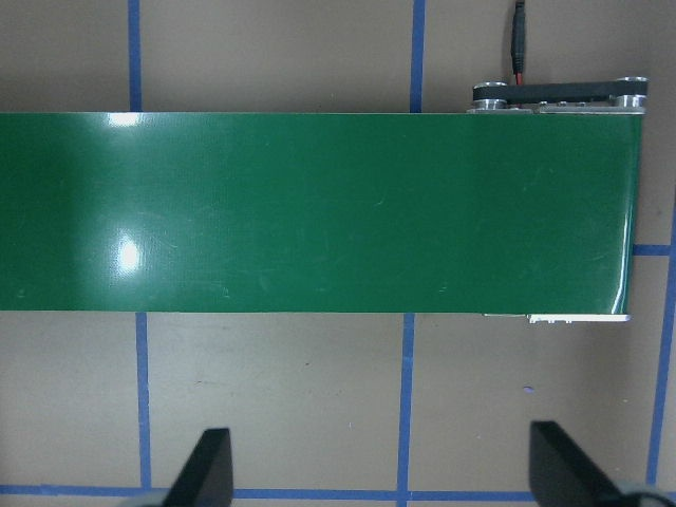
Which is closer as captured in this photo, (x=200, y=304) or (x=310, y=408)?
(x=200, y=304)

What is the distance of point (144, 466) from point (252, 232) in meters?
0.266

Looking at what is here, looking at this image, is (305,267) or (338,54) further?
(338,54)

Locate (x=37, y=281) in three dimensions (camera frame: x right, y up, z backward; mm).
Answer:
(-229, -21, -366)

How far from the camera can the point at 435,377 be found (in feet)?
1.480

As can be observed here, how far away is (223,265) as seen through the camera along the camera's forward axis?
36.7cm

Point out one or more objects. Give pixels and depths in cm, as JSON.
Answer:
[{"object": "belt", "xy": [317, 211], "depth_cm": 36.3}]

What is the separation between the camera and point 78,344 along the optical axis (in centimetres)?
44.6

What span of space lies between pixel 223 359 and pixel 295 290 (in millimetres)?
128

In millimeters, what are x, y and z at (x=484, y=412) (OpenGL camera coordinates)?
(132, -149, -456)

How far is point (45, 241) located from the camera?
1.193 feet

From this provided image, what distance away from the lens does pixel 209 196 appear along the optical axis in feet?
1.188

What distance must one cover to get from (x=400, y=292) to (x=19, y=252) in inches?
11.31

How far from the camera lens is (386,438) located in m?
0.458

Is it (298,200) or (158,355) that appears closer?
(298,200)

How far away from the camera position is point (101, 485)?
0.463m

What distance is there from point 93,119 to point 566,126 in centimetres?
34.6

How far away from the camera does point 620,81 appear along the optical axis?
359 mm
